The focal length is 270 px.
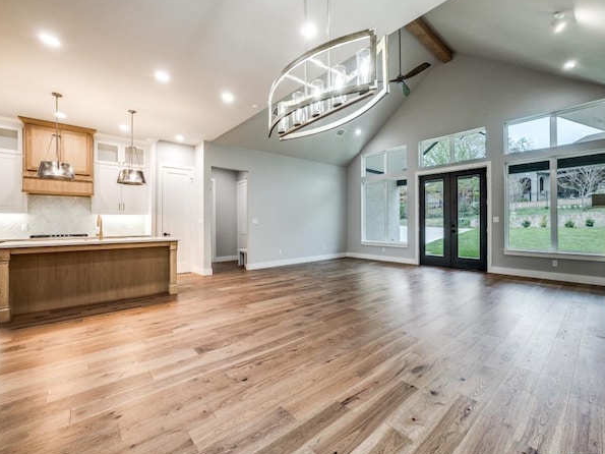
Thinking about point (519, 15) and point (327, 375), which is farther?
point (519, 15)

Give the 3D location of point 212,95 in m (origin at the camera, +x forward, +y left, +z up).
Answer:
(4.23, 1.38, 2.01)

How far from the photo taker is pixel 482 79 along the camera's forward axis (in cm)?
626

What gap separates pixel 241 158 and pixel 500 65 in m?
6.18

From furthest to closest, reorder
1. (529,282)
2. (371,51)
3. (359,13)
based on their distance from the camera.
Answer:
(529,282) > (359,13) > (371,51)

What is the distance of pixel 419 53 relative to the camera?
258 inches

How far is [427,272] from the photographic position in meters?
6.32

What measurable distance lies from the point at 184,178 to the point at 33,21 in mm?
4040

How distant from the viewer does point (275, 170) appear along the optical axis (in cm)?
755

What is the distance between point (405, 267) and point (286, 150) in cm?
443

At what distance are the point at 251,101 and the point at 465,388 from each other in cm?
453

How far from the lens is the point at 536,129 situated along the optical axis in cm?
565

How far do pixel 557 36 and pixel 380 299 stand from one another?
15.0ft

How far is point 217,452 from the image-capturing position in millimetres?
1381

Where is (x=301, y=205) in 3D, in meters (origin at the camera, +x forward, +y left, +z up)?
(8.14, 0.03, 0.64)

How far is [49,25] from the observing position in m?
2.70

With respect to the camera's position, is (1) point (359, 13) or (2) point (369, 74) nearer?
(2) point (369, 74)

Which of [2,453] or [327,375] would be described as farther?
[327,375]

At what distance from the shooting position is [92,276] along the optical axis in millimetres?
4000

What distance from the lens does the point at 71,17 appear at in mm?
2623

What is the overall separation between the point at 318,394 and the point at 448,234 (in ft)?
20.5

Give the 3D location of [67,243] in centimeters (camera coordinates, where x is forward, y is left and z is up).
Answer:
(367, 314, -23)

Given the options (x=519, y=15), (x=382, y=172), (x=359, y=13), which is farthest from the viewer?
(x=382, y=172)
